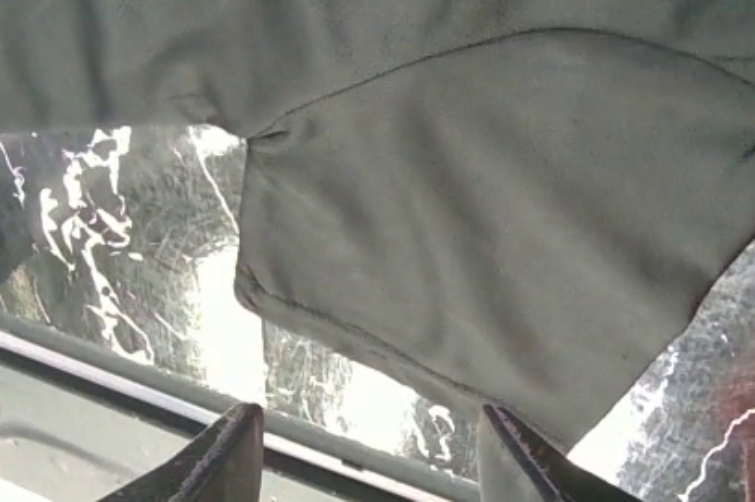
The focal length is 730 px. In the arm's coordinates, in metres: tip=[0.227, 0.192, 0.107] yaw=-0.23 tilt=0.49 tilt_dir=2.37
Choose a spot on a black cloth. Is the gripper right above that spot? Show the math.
Black cloth: at (524, 95)
Going straight down, the gripper lands at: (503, 214)
Gap right in the picture ≈ 0.003 m
Gap up in the picture ≈ 0.038 m
Picture right, in the arm's axes = (cos(yaw), sin(yaw)) = (cos(-0.23), sin(-0.23)) = (0.974, -0.228)
Picture up, in the arm's axes = (-sin(yaw), cos(yaw)) = (0.228, 0.974)
Move = gap right × picture right + gap up × picture up = 0.003 × (0.974, -0.228) + 0.038 × (0.228, 0.974) = (0.012, 0.036) m
Target = tip + move = (0.227, 0.192) + (0.012, 0.036) = (0.239, 0.228) m
Distance to move = √(0.012² + 0.036²) = 0.038 m
Lined up (within 0.02 m)? 0.038 ≥ 0.02, so no
